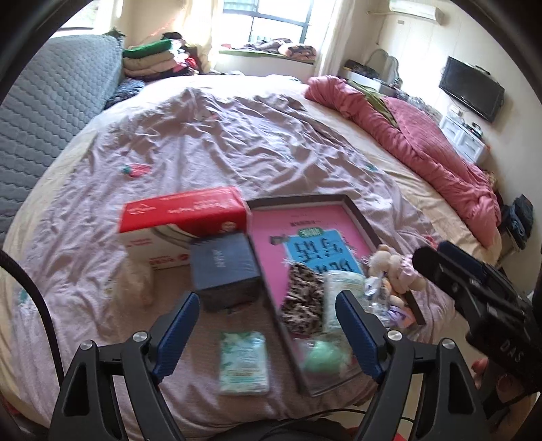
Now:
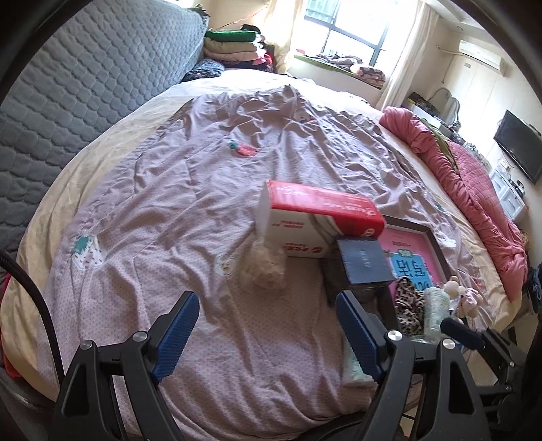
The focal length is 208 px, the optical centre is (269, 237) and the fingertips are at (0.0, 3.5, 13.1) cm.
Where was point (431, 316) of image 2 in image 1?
[328, 309]
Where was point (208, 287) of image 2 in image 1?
[98, 311]
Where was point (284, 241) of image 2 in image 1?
[147, 257]
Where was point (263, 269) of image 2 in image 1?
[126, 289]
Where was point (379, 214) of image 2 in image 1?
[246, 201]
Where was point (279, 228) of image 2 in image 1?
[134, 248]
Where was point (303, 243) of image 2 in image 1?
[164, 254]
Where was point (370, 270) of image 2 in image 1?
[225, 271]
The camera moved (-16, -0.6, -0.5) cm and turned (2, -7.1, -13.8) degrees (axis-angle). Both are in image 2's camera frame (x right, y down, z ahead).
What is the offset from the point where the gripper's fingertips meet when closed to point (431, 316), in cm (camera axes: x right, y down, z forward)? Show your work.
Same point in image 1: (328, 309)
Lens distortion: too large to triangulate
Depth ≈ 21.5 cm
Right of the camera ≈ 23.3 cm
Down from the camera ≈ 11.4 cm
From the fingertips = (right, down, depth) - fingertips = (23.3, 11.4, 21.5) - (0.0, 3.5, 13.1) = (23.3, 7.9, 8.4) cm
Would the fingertips close on that exact spot? no
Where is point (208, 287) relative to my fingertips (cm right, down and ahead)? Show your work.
Same point in image 1: (98, 311)
Lens distortion: too large to triangulate
Depth ≈ 23.7 cm
Right of the camera ≈ -7.2 cm
Down from the camera ≈ 6.0 cm
From the fingertips = (right, down, depth) - fingertips = (-7.2, 6.0, 23.7) - (0.0, 3.5, 13.1) = (-7.2, 2.5, 10.6) cm
Would the fingertips close on that exact spot? no
